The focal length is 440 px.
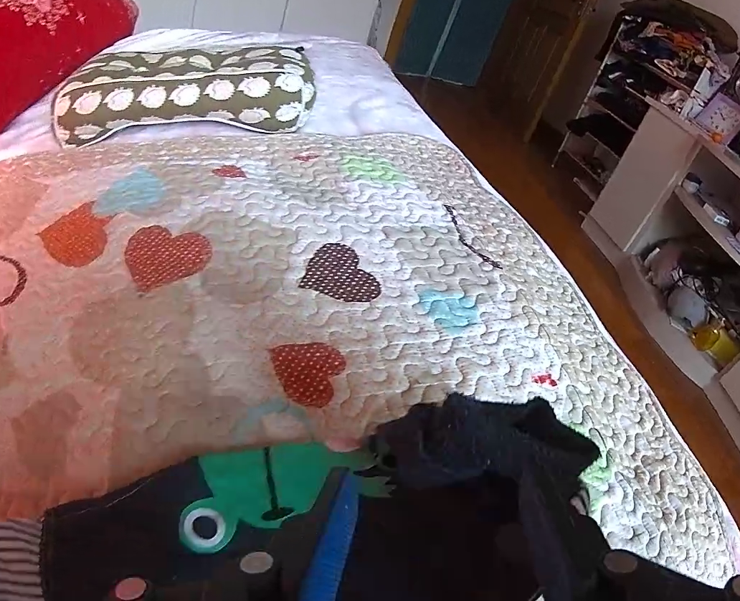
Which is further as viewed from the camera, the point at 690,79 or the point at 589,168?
the point at 589,168

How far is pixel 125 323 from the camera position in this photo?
1.054 ft

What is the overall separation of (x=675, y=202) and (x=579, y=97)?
42.54 inches

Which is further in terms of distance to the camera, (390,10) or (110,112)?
(390,10)

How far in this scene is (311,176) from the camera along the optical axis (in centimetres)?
53.4

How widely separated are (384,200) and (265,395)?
0.954 feet

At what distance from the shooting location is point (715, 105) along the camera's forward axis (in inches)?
52.29

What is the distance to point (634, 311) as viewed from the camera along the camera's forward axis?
55.18 inches

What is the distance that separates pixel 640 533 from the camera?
26.3 cm

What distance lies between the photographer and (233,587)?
65 mm

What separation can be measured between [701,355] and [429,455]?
1.415 metres

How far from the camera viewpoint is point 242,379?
0.311 metres

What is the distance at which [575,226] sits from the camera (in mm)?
1773

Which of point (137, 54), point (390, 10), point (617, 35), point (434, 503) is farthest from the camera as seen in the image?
point (390, 10)

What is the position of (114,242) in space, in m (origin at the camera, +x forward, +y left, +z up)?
(0.385, 0.256, 0.065)

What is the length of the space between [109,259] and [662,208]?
5.482ft

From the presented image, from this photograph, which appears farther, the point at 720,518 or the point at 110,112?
the point at 110,112

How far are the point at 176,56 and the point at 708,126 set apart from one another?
6.261 feet

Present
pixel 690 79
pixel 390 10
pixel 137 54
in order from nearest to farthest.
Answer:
1. pixel 137 54
2. pixel 690 79
3. pixel 390 10

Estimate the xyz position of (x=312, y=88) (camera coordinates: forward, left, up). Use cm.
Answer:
(60.8, 9.5, 31.9)

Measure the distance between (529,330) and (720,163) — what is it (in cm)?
150.3

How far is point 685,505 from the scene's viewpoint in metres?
0.287

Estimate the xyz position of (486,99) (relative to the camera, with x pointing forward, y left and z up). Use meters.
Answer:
(2.906, -0.785, 1.492)
